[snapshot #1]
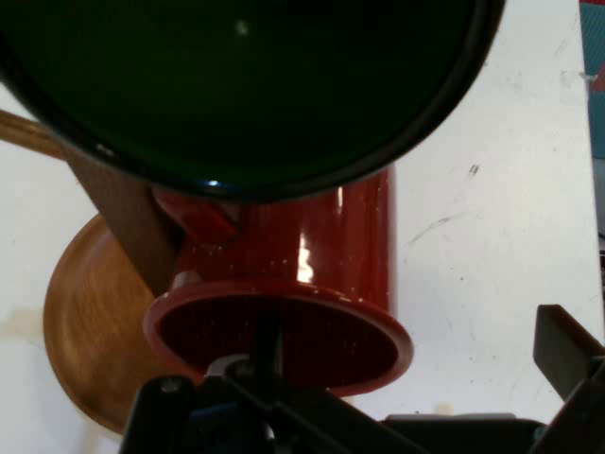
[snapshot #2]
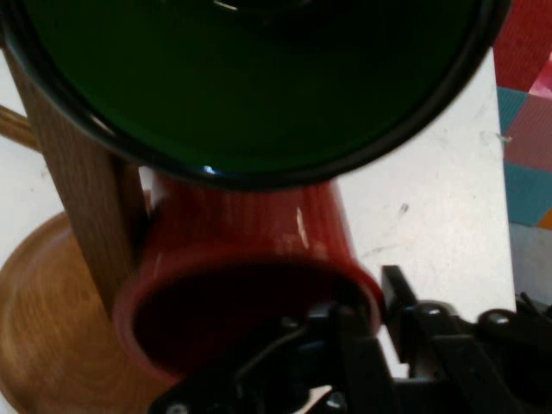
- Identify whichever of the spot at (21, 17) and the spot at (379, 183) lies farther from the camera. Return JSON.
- {"estimate": "spot at (379, 183)"}
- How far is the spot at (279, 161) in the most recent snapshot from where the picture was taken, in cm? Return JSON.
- {"estimate_cm": 11.7}
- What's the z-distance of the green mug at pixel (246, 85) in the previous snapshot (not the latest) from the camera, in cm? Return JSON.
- {"estimate_cm": 12.6}
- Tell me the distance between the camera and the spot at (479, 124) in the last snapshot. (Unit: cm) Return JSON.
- {"estimate_cm": 40.5}
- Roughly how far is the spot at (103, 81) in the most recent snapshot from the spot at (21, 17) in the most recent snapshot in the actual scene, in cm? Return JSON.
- {"estimate_cm": 2.0}
